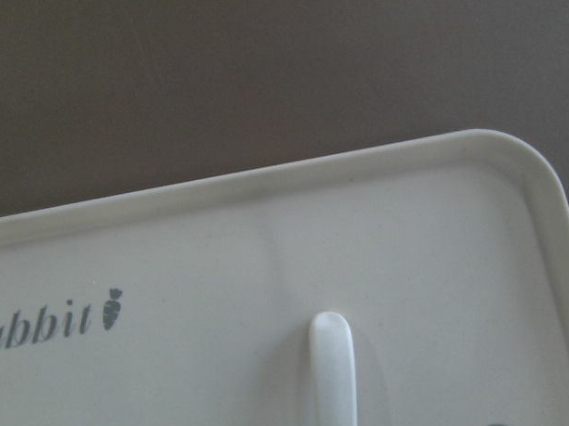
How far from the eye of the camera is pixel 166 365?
178 millimetres

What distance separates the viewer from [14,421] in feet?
0.568

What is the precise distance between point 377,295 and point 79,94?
16.0cm

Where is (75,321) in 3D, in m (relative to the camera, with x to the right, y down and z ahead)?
(-0.088, 0.046, 0.180)

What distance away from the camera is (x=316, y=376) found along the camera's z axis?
0.575 ft

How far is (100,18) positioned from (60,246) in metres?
0.108

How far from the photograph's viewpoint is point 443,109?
0.649 feet

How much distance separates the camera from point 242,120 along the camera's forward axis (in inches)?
7.71

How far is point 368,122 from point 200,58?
0.083m

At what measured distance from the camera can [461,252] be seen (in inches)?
7.33

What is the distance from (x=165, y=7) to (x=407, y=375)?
19.7cm

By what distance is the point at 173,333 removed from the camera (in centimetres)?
18.0

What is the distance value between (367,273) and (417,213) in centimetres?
3.4

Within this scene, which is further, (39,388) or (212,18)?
(212,18)

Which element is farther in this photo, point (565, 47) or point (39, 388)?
point (565, 47)

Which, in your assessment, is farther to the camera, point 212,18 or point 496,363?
point 212,18

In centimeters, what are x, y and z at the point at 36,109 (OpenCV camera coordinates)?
(-11.2, -4.7, 19.5)

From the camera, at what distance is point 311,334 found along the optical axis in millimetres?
179

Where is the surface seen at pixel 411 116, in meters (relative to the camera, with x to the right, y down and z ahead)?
(0.057, -0.044, 0.197)

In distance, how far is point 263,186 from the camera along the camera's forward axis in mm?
188

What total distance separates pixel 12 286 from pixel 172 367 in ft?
0.251
